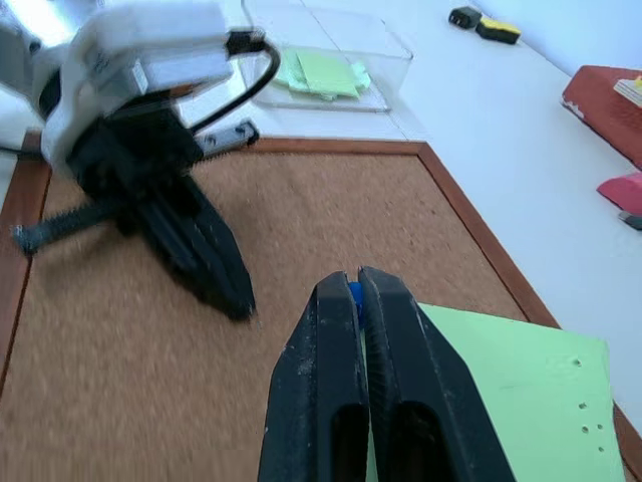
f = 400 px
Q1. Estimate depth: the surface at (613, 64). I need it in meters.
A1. 0.557 m

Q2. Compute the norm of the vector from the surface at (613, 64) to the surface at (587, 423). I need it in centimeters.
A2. 65.8 cm

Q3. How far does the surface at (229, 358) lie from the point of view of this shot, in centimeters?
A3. 17.4 cm

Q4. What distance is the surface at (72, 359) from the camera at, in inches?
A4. 6.3 in

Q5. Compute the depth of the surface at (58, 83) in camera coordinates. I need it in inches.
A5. 7.3 in

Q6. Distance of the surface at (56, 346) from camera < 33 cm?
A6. Yep

